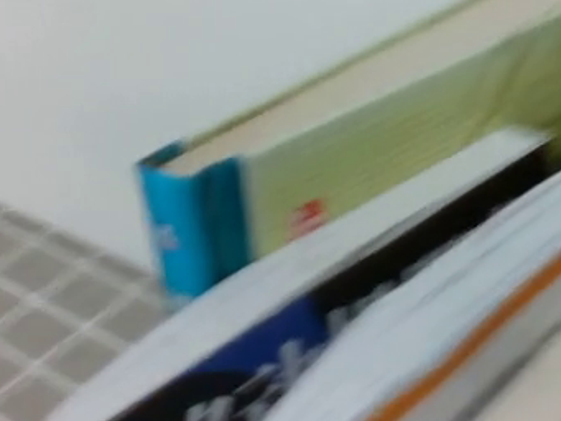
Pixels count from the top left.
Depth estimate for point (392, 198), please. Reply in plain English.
Point (392, 198) sits 303 millimetres from the camera.
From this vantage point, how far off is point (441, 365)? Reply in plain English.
Looking through the camera, point (441, 365) is about 224 millimetres away.
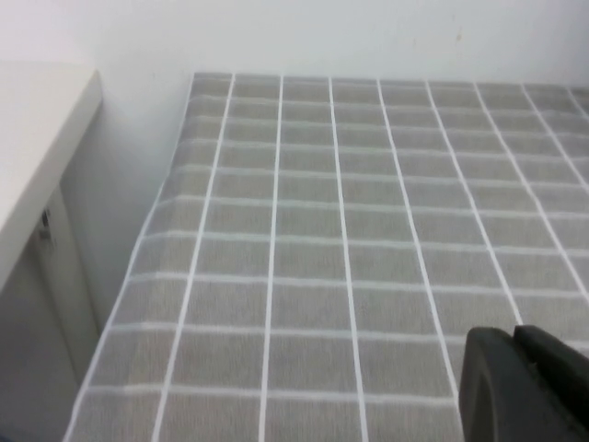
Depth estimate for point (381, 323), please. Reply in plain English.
Point (381, 323) sits 318 millimetres from the camera.
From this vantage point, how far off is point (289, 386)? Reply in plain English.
Looking through the camera, point (289, 386) is about 280 millimetres away.
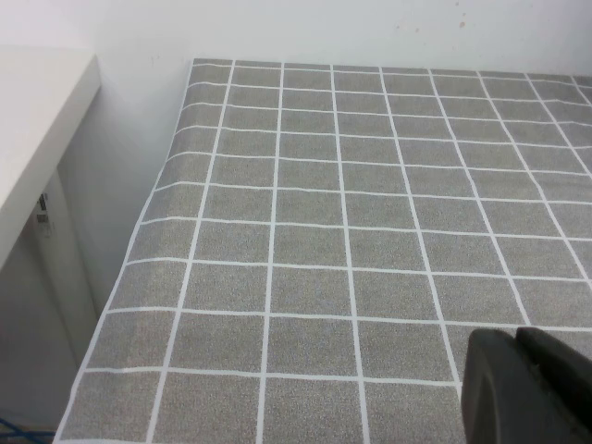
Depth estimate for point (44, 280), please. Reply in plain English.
Point (44, 280) sits 658 millimetres from the camera.
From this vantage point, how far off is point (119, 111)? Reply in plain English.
Looking through the camera, point (119, 111) is about 582 millimetres away.
